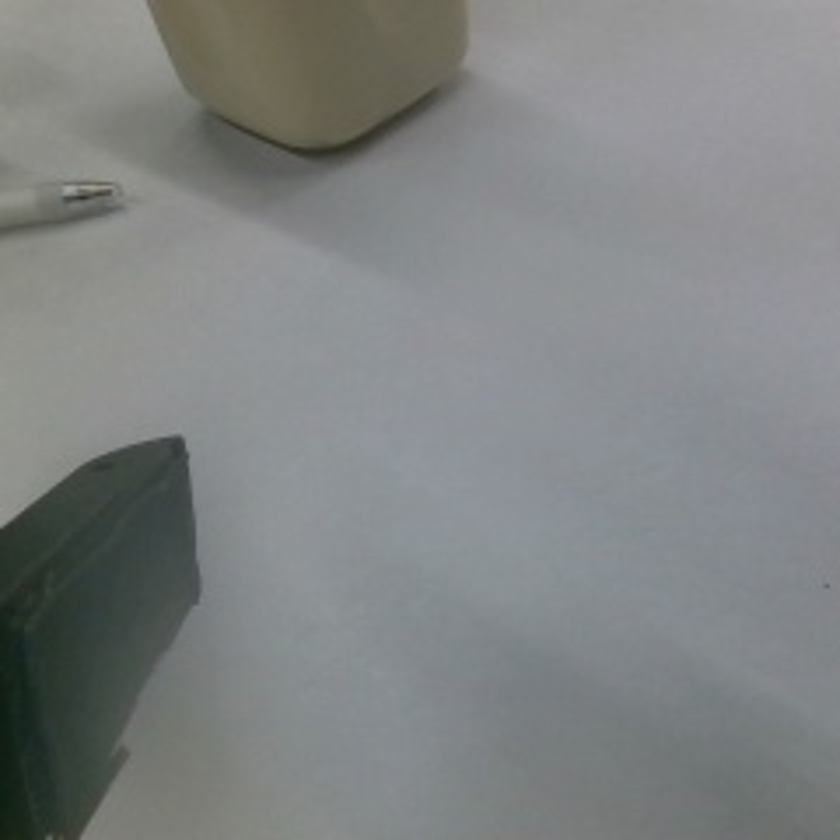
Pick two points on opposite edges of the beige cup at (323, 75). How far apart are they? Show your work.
Real span ≈ 8.7 cm
Edge pixels: (180, 75), (449, 75)
Apparent span = 449 - 180 = 269 px
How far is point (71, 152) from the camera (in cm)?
25.5
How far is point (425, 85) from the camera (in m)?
0.242
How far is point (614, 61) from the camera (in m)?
0.260
